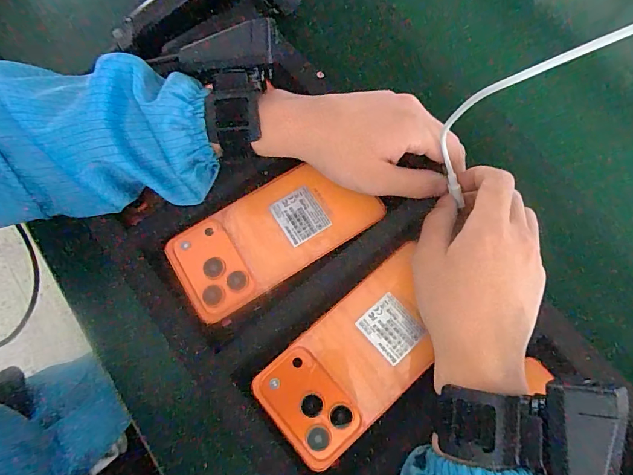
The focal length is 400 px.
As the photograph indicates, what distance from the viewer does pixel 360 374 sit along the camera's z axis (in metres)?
0.28

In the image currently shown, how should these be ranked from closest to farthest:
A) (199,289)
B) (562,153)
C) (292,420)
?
(292,420) → (199,289) → (562,153)

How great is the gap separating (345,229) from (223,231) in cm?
9.5

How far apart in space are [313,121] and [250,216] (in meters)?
0.09

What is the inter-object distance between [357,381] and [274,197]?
0.15m

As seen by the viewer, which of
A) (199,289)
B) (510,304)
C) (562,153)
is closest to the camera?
(510,304)

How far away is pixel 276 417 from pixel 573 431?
175mm

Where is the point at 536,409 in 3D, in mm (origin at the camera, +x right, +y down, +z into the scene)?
(117, 92, 211)

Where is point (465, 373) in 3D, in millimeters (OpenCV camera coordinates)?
(83, 76, 222)

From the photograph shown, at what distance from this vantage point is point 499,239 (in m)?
0.23

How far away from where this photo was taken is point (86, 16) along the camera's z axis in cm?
47.8

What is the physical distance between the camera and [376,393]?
274 millimetres

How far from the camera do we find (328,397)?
0.28 meters

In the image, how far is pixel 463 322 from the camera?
23.1cm

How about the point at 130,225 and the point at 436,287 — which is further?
the point at 130,225

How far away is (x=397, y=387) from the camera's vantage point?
27.4 cm

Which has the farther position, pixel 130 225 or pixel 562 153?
pixel 562 153

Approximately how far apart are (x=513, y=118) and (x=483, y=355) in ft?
1.89

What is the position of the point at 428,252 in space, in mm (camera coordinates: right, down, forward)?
(72, 10, 255)

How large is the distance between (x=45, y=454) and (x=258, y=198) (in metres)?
0.31

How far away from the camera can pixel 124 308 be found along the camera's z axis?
0.33 m

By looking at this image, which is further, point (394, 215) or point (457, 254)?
point (394, 215)

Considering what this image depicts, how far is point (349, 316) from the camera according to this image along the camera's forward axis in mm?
291
